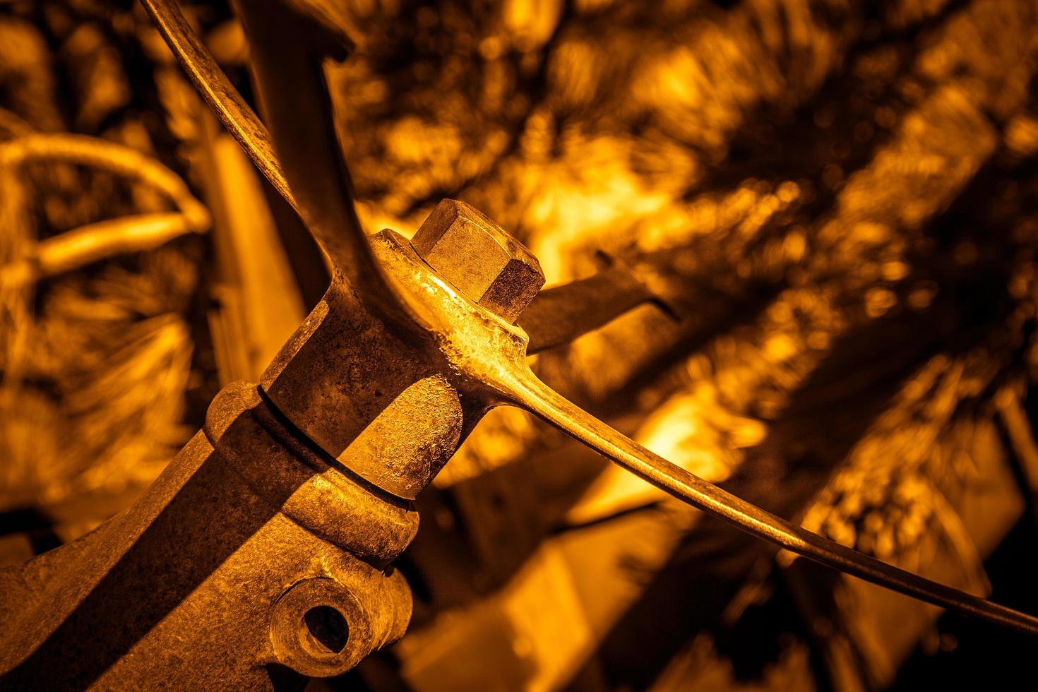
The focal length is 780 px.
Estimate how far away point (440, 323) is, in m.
0.134
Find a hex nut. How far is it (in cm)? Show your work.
Pixel: (479, 258)
Endpoints: (428, 218), (532, 299)
Size in the image = √((532 − 428)² + (299 − 218)²) = 132 px
Actual size ≈ 2.5 cm
Depth = focal length × actual size / size in the image = 780 × 2.5 / 132 = 14.8 cm
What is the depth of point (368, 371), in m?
0.138
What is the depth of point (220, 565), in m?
0.144
